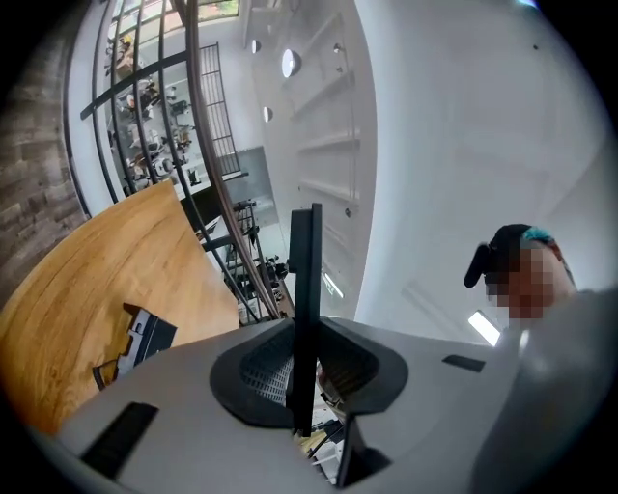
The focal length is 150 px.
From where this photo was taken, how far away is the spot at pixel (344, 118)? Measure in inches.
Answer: approx. 105.0 inches
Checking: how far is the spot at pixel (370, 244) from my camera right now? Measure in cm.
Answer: approx. 144.1 centimetres
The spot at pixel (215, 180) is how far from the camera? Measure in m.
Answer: approx. 0.737 metres
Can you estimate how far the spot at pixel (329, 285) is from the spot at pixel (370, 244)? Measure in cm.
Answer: approx. 359.8 centimetres
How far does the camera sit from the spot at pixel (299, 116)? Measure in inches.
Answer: approx. 159.8 inches
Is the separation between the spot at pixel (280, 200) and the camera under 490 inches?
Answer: yes
